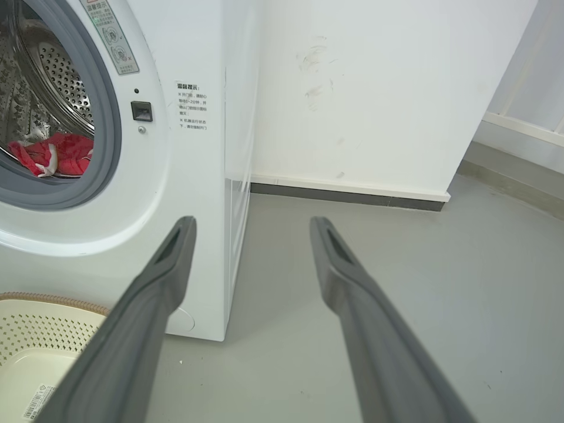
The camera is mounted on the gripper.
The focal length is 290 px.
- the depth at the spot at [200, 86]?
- 10.9 in.
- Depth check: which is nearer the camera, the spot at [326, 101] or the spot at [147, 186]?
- The spot at [147, 186].
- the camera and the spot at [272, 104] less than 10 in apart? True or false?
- False.
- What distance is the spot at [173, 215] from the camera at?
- 14.8 in.
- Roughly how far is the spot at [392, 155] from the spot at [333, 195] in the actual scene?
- 9.1 in.
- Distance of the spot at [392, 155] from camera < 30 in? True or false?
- False.
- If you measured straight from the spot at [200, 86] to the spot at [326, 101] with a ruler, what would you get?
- 26.1 in.
